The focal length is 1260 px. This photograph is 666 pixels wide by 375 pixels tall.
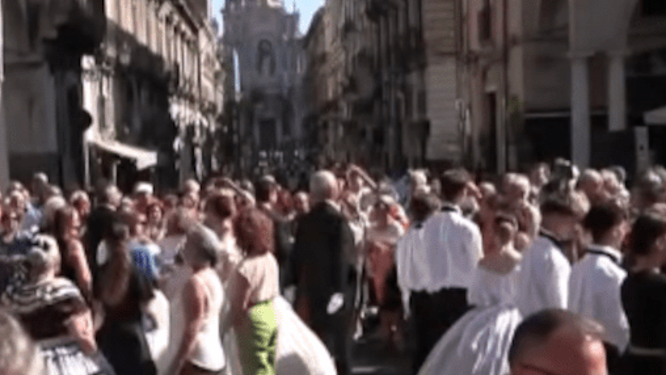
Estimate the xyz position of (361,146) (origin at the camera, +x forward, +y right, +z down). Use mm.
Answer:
(62723, 1354, -2029)

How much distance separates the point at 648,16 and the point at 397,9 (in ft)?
62.8

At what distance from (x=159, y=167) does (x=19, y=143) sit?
878 inches

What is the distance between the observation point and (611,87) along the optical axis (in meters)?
22.2

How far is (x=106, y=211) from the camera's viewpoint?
9.37 m

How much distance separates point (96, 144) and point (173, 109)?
2798cm

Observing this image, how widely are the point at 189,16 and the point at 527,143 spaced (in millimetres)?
47489

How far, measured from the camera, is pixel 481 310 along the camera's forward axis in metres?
7.34

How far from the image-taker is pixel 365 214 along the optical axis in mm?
14328

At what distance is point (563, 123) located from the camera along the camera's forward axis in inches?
938

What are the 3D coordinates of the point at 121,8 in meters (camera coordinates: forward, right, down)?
(41.31, -6.97, -5.89)

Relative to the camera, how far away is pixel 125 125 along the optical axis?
38.9m

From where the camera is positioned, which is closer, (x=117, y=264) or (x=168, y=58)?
(x=117, y=264)

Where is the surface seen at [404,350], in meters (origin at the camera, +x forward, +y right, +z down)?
(12.42, 0.69, 1.60)

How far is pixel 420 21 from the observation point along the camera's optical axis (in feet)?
121

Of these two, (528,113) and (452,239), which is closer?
(452,239)

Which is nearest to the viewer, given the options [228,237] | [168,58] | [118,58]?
[228,237]

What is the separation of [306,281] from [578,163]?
13415 millimetres

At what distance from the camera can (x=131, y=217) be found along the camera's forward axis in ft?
33.6

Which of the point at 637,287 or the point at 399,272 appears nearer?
the point at 637,287

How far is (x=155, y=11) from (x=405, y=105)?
51.8ft

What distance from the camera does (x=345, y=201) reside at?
555 inches

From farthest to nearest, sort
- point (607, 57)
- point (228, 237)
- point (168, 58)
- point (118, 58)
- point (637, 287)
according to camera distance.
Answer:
1. point (168, 58)
2. point (118, 58)
3. point (607, 57)
4. point (228, 237)
5. point (637, 287)
